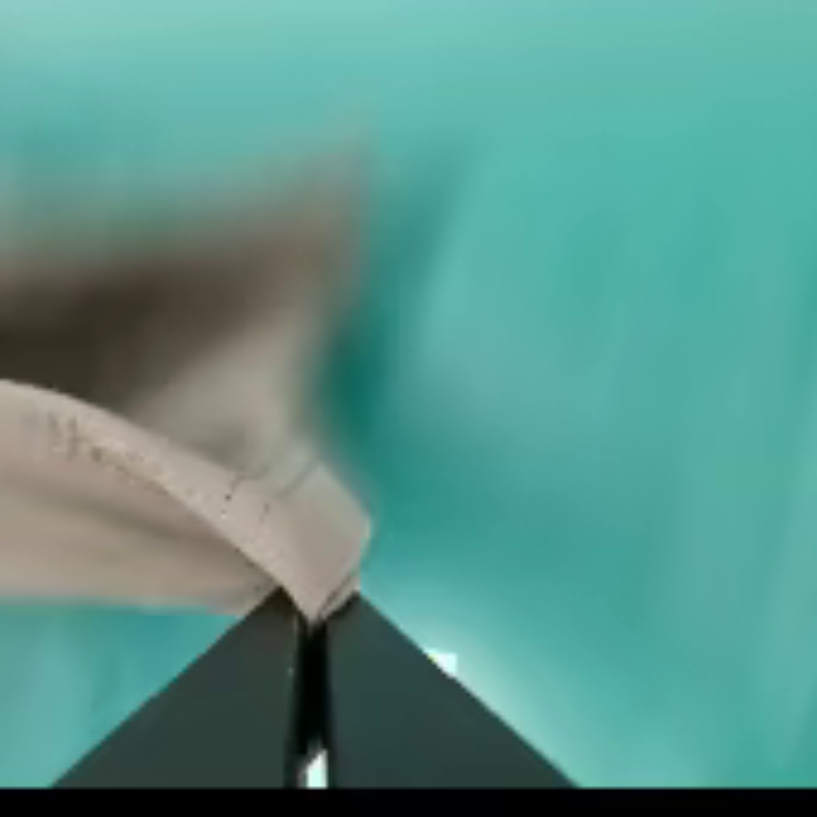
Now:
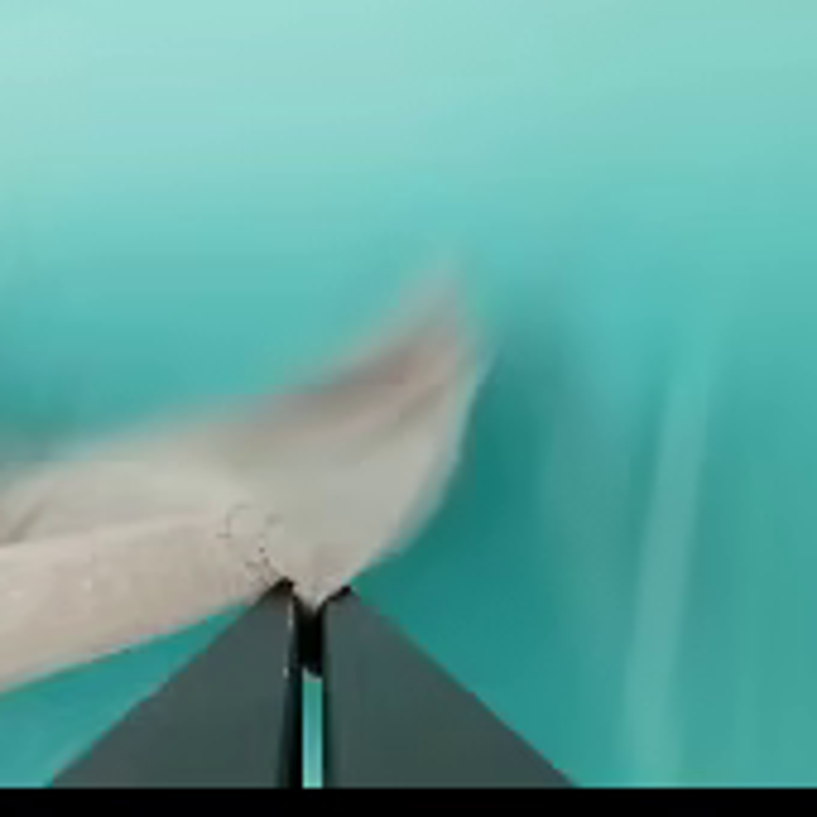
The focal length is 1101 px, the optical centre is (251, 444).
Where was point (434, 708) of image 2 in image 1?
on the gripper
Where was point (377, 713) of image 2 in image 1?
on the gripper
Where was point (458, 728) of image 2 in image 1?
on the gripper
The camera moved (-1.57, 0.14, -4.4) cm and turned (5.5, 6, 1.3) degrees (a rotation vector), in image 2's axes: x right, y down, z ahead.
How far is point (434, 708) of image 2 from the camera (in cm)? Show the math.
Match in image 1: it moves with the camera, so can't triangulate
Estimated depth ≈ 12.3 cm
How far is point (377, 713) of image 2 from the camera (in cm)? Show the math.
Match in image 1: it moves with the camera, so can't triangulate
Estimated depth ≈ 12.1 cm
